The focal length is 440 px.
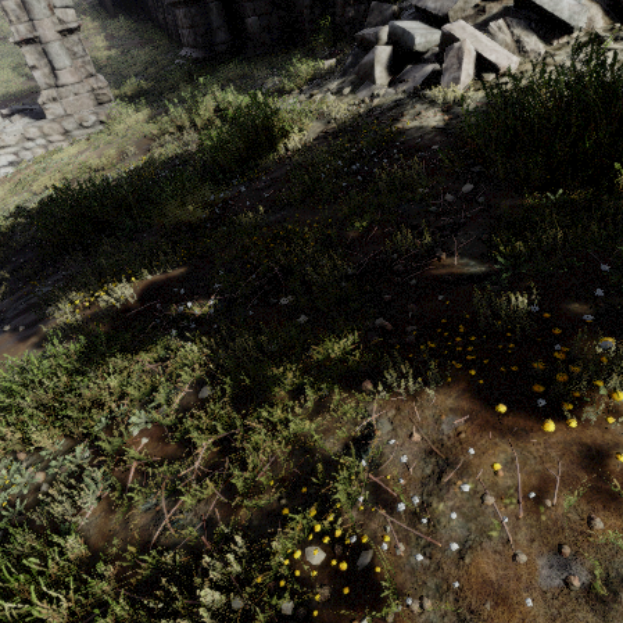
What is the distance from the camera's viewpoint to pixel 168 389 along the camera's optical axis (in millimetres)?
3425

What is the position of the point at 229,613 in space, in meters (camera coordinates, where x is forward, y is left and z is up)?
(2.01, 0.40, -1.46)

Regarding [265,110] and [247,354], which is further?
[265,110]

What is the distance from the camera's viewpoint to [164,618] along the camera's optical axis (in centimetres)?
202

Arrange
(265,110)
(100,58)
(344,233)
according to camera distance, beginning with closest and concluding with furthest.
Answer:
(344,233) → (265,110) → (100,58)

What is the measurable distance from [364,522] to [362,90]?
7766 millimetres

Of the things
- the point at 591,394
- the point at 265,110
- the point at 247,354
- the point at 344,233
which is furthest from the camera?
the point at 265,110

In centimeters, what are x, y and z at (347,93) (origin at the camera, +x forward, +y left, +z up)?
(841, -62, 390)

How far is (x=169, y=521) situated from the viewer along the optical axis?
237cm

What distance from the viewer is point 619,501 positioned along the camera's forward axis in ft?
6.25

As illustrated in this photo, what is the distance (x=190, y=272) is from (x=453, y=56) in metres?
4.68

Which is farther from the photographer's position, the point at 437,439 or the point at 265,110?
the point at 265,110

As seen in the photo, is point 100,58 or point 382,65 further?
point 100,58

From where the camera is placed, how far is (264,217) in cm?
513

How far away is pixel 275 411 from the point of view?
112 inches

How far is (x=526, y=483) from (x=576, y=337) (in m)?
0.86

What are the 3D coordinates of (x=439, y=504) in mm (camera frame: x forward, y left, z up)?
(2078, -601, -922)

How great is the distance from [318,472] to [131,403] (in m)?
1.91

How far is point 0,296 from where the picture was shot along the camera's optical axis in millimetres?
6642

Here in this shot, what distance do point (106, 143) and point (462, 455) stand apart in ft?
44.5

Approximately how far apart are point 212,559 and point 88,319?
3.22 m

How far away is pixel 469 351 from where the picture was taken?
8.94 ft

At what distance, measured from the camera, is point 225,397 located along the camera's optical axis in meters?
3.22
